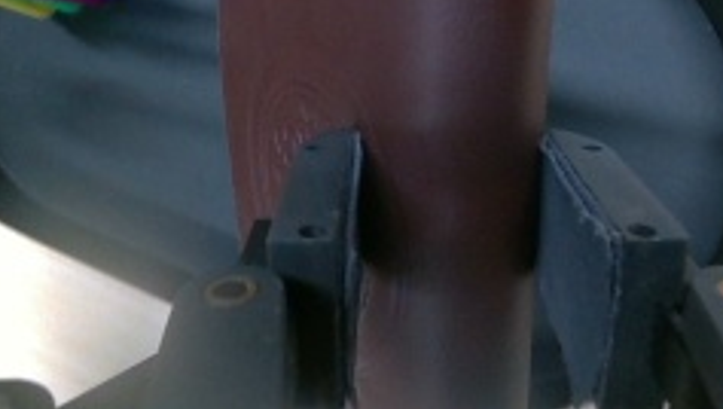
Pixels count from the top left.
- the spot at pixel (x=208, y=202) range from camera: 23.4 cm
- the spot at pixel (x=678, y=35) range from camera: 18.0 cm
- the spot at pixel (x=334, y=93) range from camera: 11.0 cm
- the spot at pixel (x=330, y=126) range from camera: 11.5 cm
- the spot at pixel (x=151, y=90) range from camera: 24.2 cm
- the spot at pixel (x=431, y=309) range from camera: 9.9 cm
